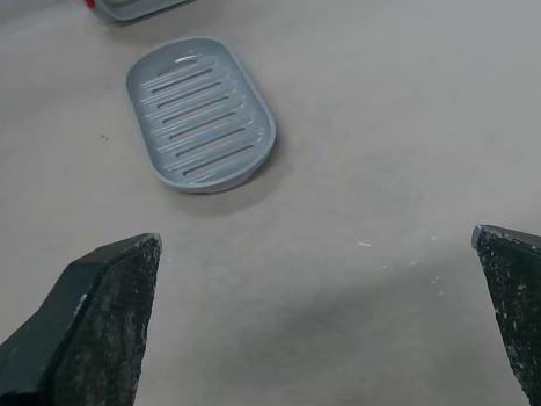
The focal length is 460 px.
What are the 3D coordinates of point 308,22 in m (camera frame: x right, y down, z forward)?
(0.020, -0.093, 0.234)

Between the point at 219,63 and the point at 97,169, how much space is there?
3.05 inches

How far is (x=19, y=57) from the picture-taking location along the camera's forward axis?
256 mm

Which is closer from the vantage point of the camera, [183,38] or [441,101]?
[441,101]

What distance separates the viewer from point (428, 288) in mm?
144

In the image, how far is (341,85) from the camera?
204 millimetres

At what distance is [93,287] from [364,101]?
15.4 cm

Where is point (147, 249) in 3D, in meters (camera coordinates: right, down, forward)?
(-0.025, 0.009, 0.093)

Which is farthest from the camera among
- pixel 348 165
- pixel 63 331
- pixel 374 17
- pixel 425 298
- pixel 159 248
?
pixel 374 17

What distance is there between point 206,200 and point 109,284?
10.6 centimetres

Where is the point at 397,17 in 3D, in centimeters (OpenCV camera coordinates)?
(6.4, -9.3, 22.5)

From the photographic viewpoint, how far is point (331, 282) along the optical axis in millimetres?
151

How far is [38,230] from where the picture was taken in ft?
0.595

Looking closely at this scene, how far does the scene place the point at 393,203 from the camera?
16.5cm

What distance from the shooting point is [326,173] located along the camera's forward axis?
0.581ft

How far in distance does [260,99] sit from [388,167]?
64 mm

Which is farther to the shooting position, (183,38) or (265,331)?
(183,38)

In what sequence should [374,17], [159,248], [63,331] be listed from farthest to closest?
[374,17], [159,248], [63,331]

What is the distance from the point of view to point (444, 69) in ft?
0.657

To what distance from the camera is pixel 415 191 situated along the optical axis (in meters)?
0.166

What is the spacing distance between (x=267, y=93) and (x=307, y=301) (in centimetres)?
10.3

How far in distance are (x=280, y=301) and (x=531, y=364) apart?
83 millimetres

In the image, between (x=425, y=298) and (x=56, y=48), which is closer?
(x=425, y=298)
